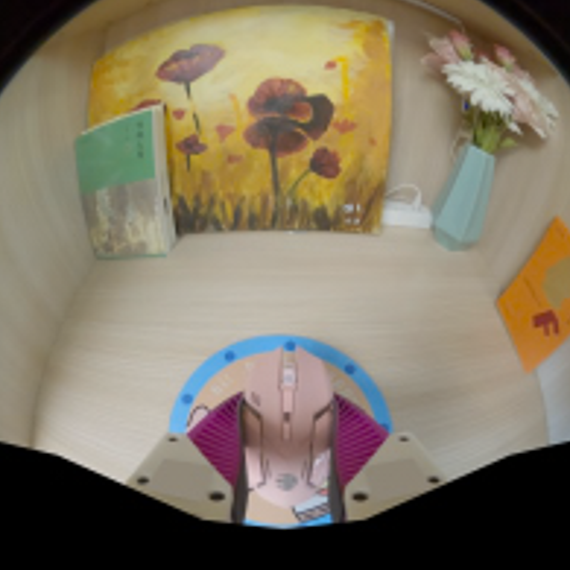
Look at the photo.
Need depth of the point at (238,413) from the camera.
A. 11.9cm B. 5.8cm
A
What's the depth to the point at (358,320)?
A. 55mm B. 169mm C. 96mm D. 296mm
D
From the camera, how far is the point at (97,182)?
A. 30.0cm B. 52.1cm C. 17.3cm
A
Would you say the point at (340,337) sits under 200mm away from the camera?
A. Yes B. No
B
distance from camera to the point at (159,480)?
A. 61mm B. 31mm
A
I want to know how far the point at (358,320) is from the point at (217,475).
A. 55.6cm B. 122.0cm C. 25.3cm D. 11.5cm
C
